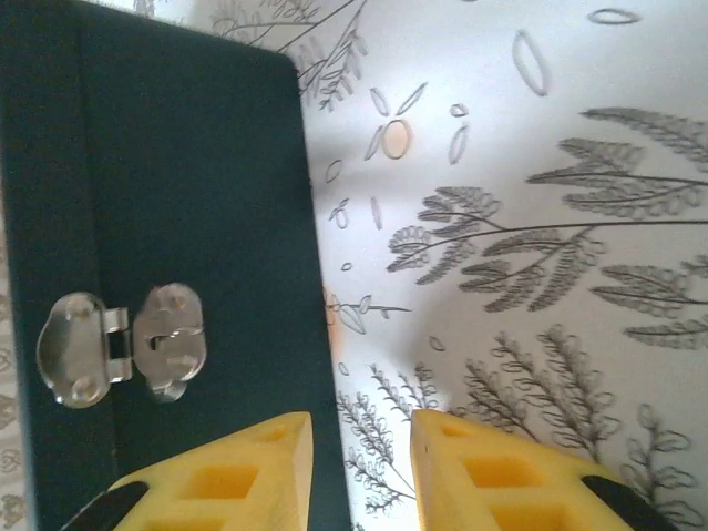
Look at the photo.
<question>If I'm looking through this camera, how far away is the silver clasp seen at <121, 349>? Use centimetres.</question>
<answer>Approximately 8.9 cm</answer>
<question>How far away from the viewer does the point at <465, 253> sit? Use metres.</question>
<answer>Approximately 0.090 m</answer>
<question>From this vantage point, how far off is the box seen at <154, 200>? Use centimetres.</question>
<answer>Approximately 9.8 cm</answer>
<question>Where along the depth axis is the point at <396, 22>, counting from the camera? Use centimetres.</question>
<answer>Approximately 10.1 cm</answer>
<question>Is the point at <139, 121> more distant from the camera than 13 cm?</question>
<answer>Nope</answer>
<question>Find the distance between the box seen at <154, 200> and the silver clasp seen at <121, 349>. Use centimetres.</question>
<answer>Approximately 3.4 cm</answer>
